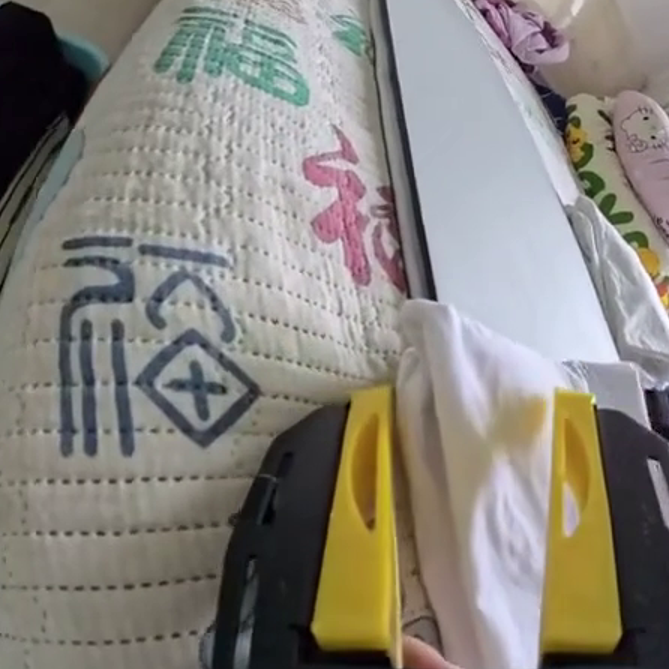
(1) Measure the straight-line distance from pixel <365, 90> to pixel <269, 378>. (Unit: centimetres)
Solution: 33.6 cm
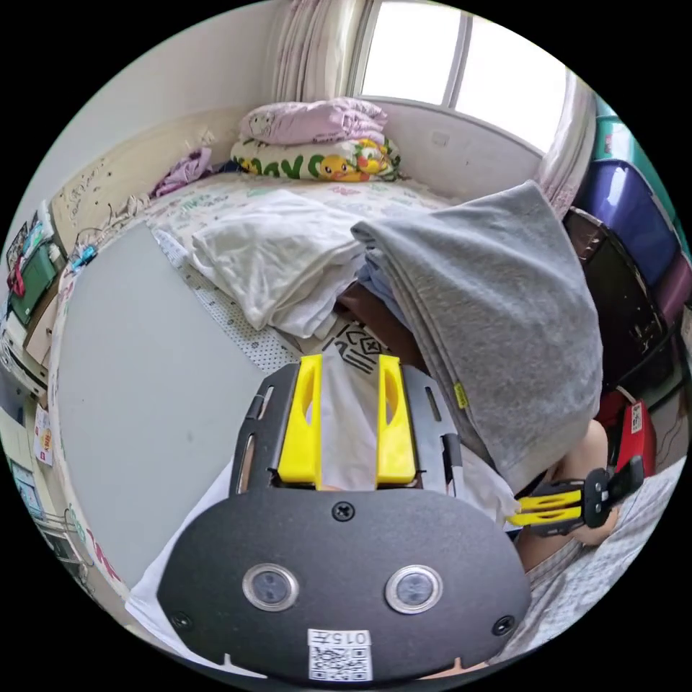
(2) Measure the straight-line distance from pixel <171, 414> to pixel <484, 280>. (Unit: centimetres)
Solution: 47.4 cm
